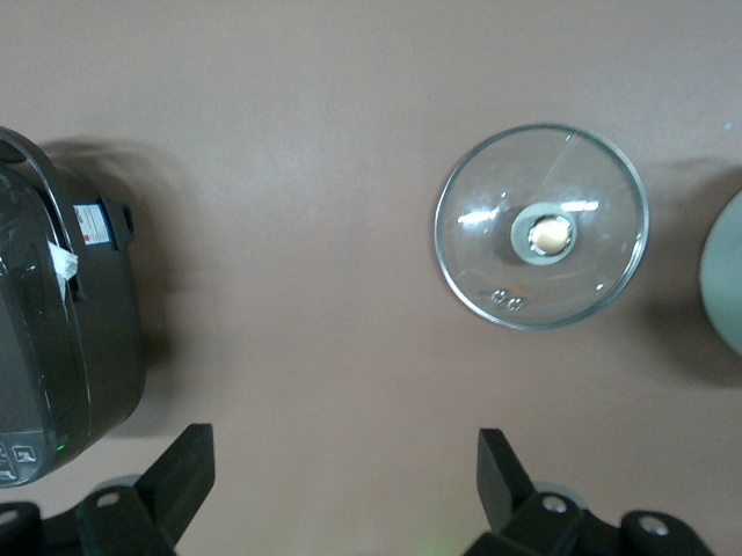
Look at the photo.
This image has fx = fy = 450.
If I want the fingers aimed exactly at the lid at x=542, y=214, how do I shift them without going forward?
A) 19.0 cm left, 10.7 cm down B) 19.0 cm left, 10.7 cm up C) 19.0 cm right, 10.7 cm down D) 19.0 cm right, 10.7 cm up
D)
Tell me how far into the scene the lid at x=542, y=214 sits, measured from the camera.
A) 48.3 cm B) 21.7 cm C) 71.9 cm D) 32.4 cm
A)
